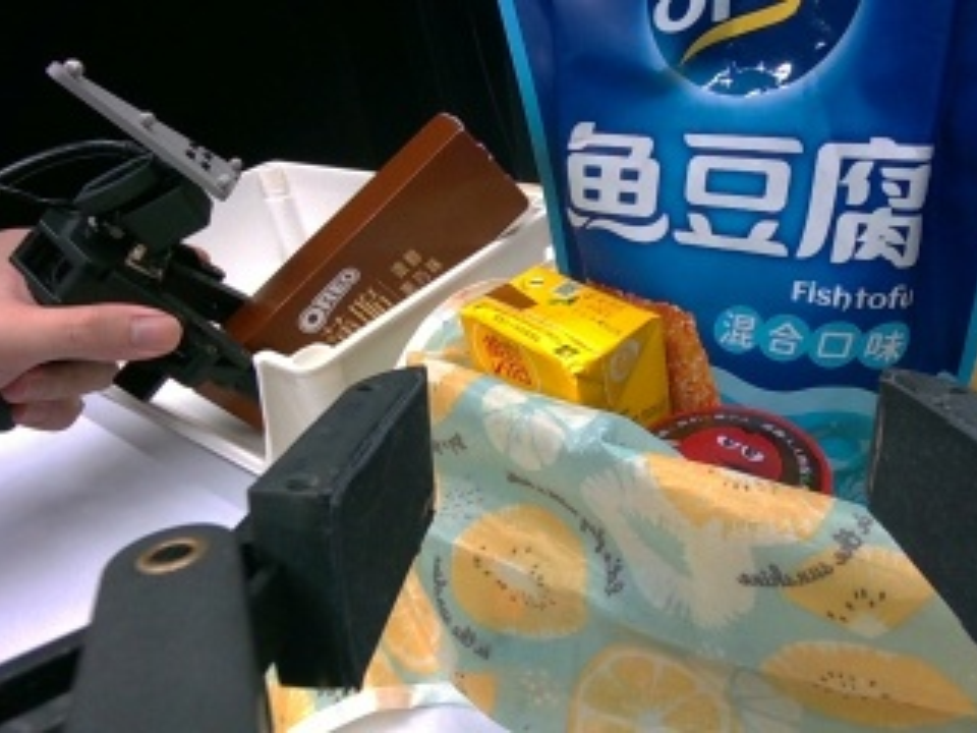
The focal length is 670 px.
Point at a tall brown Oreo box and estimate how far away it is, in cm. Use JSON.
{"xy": [438, 206], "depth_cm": 33.4}
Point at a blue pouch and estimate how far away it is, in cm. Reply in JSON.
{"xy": [789, 145], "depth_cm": 19.7}
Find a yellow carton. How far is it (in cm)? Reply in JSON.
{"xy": [563, 340], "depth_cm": 21.2}
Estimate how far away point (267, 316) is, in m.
0.33
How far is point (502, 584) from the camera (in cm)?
19.2
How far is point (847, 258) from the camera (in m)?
0.20
